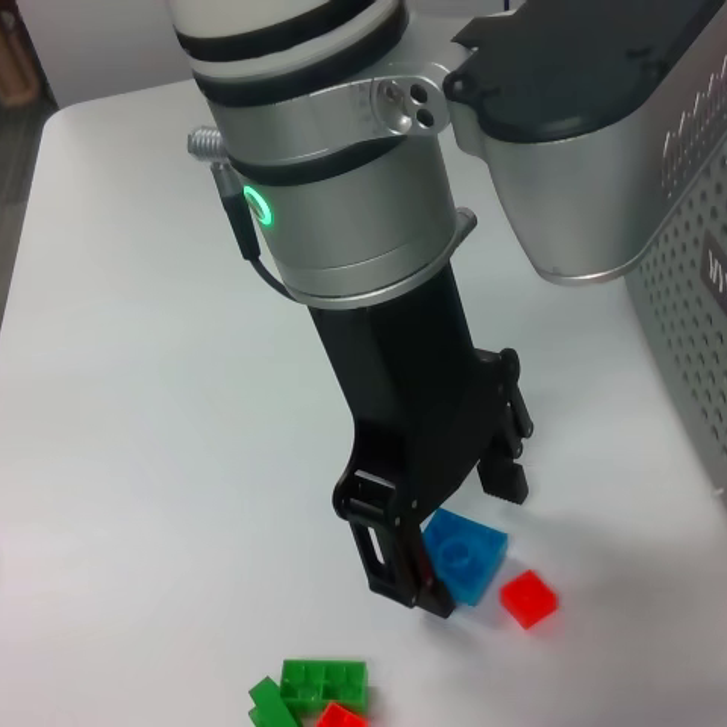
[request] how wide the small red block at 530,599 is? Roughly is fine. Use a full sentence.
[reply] To grasp the small red block at 530,599, the gripper must open about 18 millimetres.
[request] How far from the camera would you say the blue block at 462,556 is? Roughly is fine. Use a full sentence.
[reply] Seen from the camera, the blue block at 462,556 lies at a depth of 368 millimetres.
